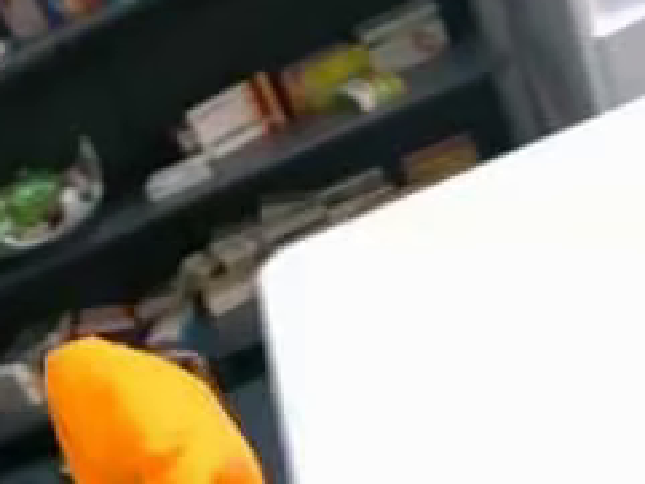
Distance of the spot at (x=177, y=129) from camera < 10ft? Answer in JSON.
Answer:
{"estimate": true}
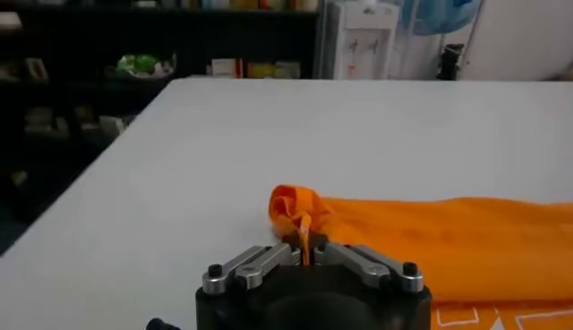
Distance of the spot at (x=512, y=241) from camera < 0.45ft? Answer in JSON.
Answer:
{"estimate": false}
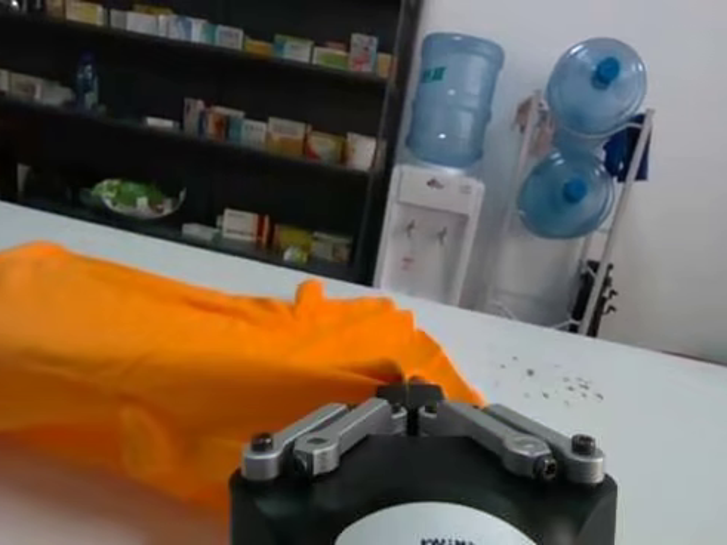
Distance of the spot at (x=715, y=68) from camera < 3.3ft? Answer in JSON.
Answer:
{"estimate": false}
